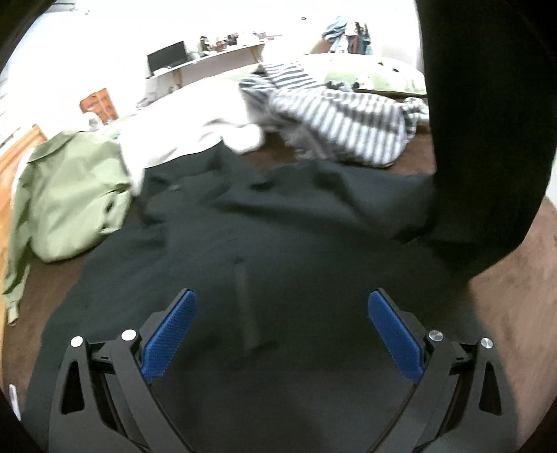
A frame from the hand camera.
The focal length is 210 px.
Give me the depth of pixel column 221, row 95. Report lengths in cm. 42.3
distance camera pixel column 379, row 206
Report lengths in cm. 26.0
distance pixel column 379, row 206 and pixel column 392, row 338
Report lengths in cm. 21.4
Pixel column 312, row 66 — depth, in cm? 51.8
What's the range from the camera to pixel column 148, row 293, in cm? 23.3
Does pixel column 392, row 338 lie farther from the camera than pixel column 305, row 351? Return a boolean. false
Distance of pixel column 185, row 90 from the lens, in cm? 44.9
